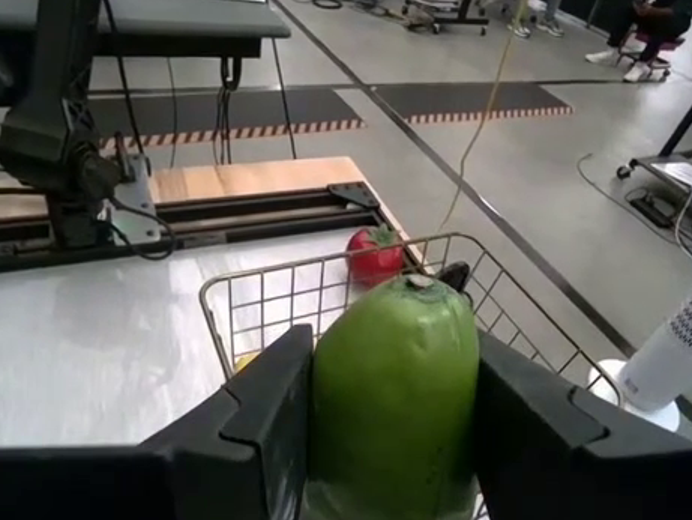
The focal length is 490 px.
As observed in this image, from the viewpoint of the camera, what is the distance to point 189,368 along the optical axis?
479 millimetres

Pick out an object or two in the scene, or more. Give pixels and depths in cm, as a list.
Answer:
- green cucumber (394, 373): 8.6 cm

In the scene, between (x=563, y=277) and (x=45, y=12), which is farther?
(x=563, y=277)

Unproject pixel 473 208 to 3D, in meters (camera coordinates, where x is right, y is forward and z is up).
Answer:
(0.640, 2.461, 0.260)

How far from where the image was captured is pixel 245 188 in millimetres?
720

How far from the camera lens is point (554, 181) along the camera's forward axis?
283.6 centimetres

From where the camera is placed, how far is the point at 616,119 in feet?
12.262

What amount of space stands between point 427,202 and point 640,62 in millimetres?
3674

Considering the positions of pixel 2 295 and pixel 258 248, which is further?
pixel 258 248

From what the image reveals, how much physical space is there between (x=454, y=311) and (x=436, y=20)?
5290 millimetres

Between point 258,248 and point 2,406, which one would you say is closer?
point 2,406

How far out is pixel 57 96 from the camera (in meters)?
0.455

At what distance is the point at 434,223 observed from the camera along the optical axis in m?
2.298

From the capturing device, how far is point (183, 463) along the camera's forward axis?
0.124 ft

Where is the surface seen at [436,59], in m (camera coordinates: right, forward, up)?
(0.757, 4.111, 1.690)

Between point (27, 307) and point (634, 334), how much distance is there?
2.095m

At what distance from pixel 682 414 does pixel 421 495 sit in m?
2.002

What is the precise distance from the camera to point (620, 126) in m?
3.648
